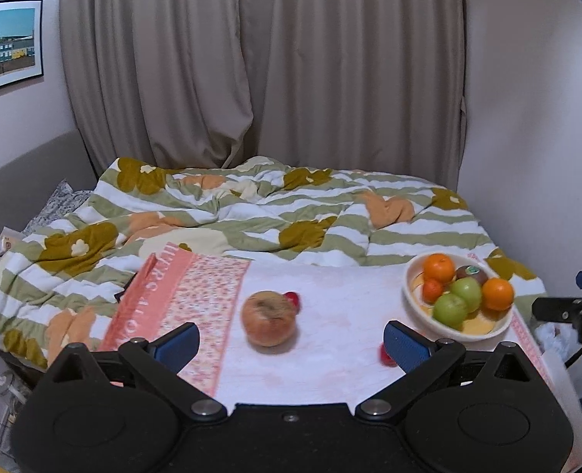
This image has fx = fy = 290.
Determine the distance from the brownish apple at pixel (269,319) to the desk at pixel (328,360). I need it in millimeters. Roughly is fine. About 95 millimeters.
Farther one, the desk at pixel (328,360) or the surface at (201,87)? The surface at (201,87).
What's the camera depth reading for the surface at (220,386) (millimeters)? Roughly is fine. About 307 millimeters.
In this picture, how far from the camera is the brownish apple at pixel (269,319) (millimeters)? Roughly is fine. About 330 millimeters.
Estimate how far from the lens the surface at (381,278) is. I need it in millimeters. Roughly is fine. About 467 millimeters.
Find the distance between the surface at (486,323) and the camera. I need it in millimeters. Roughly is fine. About 359 millimeters.
